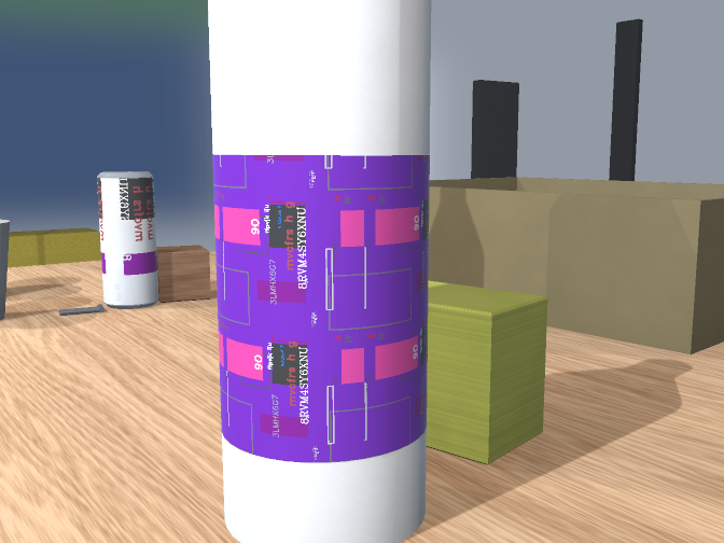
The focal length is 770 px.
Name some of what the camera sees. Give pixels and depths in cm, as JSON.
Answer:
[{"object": "can", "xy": [127, 239], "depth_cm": 75.7}, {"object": "block", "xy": [183, 274], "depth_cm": 80.5}, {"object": "hex key", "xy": [82, 310], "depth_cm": 74.7}]

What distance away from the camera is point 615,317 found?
63.5 cm

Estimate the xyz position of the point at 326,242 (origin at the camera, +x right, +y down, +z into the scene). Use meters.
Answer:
(-0.013, -0.010, 0.278)

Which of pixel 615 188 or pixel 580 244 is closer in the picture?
pixel 580 244

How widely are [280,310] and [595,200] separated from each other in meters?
0.426

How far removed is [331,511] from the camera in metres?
0.295

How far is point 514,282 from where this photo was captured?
0.711m

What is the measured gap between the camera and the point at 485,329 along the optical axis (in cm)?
37.5

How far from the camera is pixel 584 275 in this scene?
654 millimetres

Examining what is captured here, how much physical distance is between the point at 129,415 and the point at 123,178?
34.5cm

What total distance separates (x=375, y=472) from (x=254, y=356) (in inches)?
2.56

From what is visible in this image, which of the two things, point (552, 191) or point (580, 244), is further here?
point (552, 191)

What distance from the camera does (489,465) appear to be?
1.262 ft

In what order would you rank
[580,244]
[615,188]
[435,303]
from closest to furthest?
[435,303]
[580,244]
[615,188]

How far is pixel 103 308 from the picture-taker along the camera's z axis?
0.755 metres

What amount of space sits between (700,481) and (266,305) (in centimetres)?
23.1

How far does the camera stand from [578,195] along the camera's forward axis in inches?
25.61

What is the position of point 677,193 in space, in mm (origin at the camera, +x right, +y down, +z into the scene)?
(369, -92, 887)
